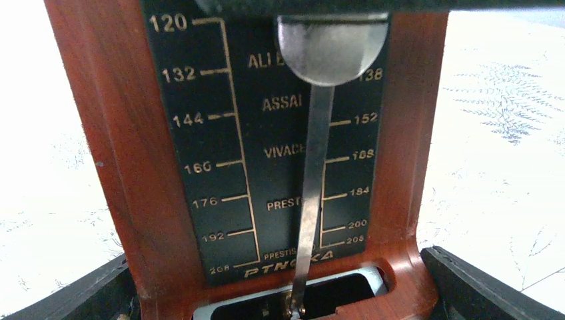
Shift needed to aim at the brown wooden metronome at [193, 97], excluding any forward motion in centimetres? left: 1.7 centimetres, up: 6.0 centimetres
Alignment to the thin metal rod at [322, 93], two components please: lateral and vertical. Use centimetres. right: 0.5 centimetres, up: 6.0 centimetres
